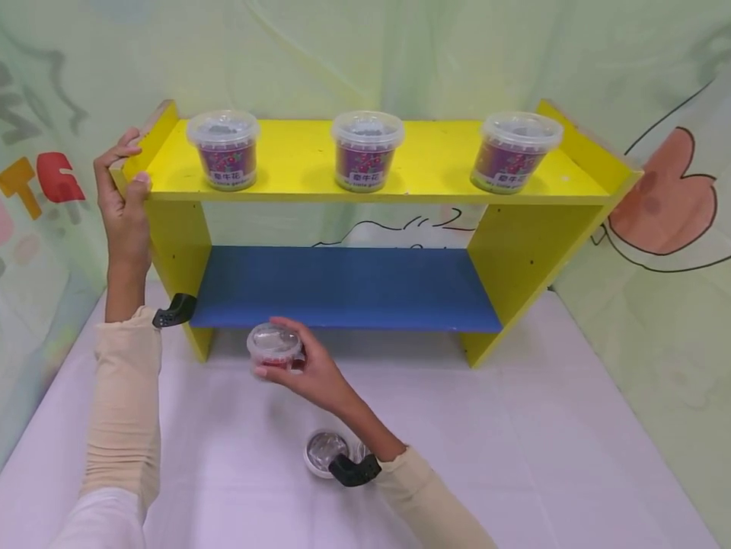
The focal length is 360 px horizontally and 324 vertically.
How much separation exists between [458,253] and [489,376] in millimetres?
252

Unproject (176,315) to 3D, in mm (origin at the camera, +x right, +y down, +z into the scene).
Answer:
(-206, 50, 371)

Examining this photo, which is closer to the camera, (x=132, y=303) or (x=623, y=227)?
(x=132, y=303)

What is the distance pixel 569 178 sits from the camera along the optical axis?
429 millimetres

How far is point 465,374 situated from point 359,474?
34.7 centimetres

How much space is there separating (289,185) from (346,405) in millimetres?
279

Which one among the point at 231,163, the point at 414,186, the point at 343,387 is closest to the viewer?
the point at 231,163

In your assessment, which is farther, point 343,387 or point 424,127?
point 424,127

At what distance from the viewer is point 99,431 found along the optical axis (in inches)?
12.27

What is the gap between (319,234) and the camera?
2.354 feet

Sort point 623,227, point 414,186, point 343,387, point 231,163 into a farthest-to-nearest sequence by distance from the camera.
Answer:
1. point 623,227
2. point 343,387
3. point 414,186
4. point 231,163

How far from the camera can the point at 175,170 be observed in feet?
1.23

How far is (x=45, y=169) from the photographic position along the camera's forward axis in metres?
0.51

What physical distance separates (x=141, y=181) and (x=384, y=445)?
404 mm

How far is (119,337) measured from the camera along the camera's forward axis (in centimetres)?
32.8

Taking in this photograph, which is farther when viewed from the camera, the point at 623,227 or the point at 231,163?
the point at 623,227

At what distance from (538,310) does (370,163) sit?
64.9cm

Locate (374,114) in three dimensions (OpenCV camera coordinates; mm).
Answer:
(7, -167, 351)

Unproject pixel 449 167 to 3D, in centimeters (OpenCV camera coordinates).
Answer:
(8.9, -12.8, 42.0)

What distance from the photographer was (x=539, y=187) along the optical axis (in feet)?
1.36

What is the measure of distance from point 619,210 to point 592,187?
0.40 metres

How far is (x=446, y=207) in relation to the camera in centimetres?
66.7

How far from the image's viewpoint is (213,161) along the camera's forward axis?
12.80 inches
